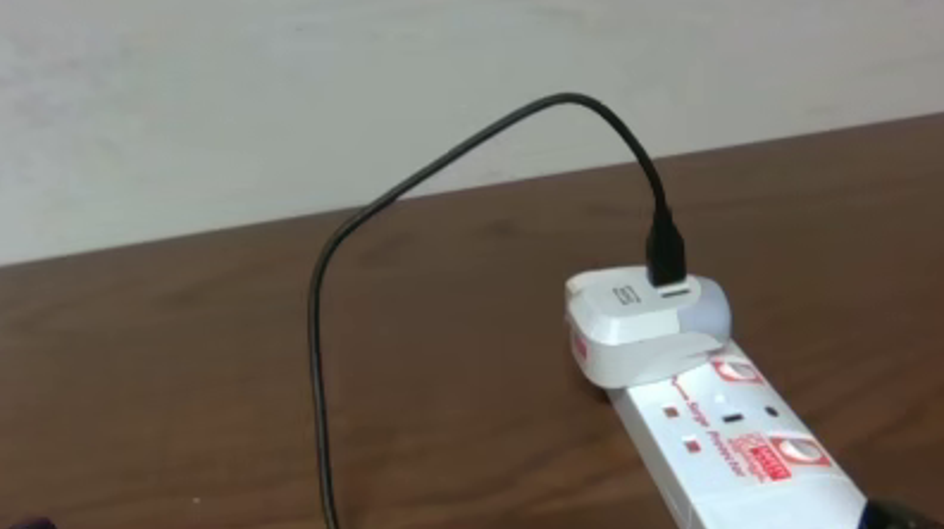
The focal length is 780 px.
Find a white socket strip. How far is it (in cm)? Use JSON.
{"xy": [764, 499], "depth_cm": 28.0}
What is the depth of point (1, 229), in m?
0.590
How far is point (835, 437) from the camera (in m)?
0.340
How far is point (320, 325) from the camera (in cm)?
46.6
